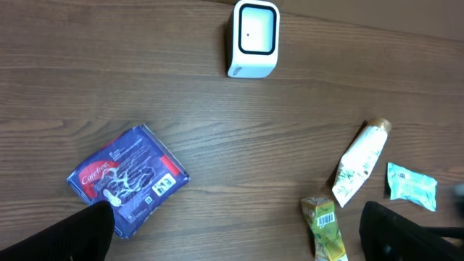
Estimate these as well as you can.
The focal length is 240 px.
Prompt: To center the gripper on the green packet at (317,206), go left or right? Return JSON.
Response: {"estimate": "right"}

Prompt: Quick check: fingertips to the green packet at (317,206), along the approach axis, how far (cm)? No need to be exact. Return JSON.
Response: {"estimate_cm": 26}

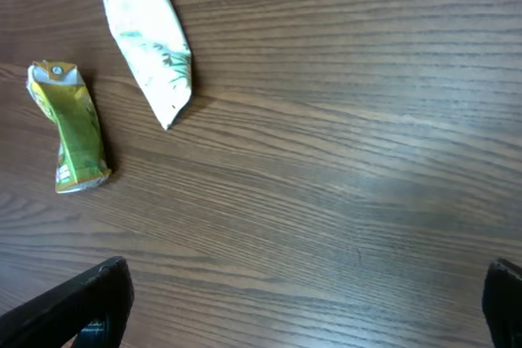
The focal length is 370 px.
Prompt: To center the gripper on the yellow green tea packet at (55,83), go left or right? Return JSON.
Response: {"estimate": "left"}

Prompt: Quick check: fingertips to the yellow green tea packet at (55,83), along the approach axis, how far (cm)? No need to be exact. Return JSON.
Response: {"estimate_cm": 29}

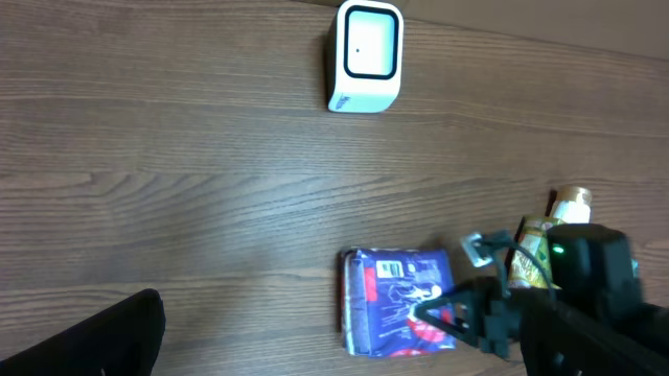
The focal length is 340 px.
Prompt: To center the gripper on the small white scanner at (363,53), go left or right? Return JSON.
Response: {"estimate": "right"}

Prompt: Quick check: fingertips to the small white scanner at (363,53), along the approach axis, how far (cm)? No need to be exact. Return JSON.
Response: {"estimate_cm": 38}

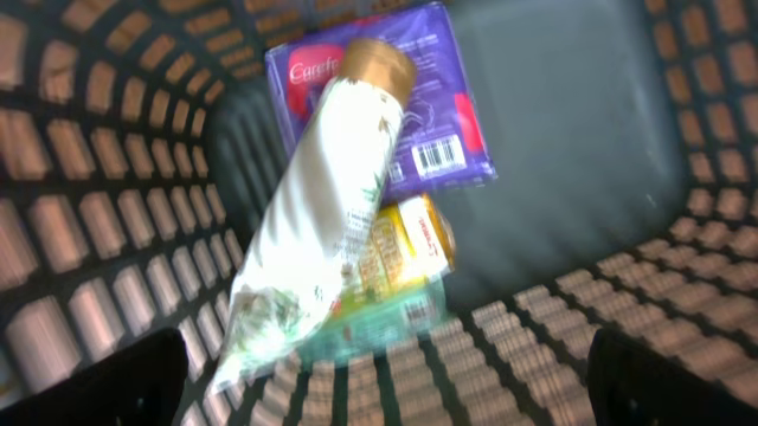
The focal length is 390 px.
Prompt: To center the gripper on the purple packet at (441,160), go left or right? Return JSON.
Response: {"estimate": "right"}

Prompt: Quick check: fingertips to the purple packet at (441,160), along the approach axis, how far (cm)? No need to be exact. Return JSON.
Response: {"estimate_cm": 17}

